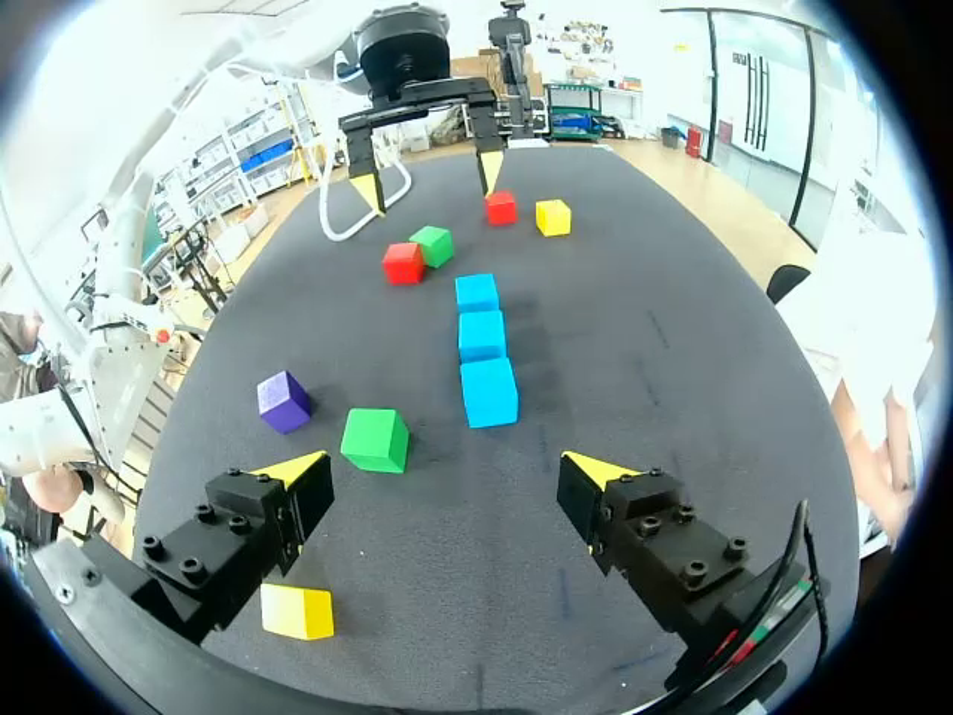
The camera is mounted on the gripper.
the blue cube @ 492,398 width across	3.0 centimeters
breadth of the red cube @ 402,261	3.9 centimeters
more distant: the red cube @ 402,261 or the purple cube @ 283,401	the red cube
